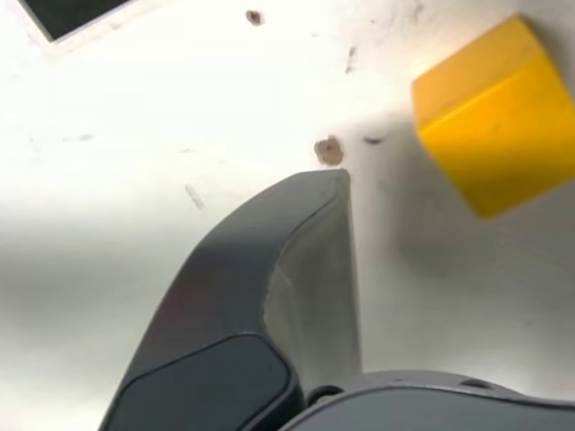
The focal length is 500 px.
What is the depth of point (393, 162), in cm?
19.7
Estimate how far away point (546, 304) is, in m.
0.236
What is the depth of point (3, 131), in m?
0.203
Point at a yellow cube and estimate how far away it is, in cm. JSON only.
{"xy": [504, 115], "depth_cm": 13.8}
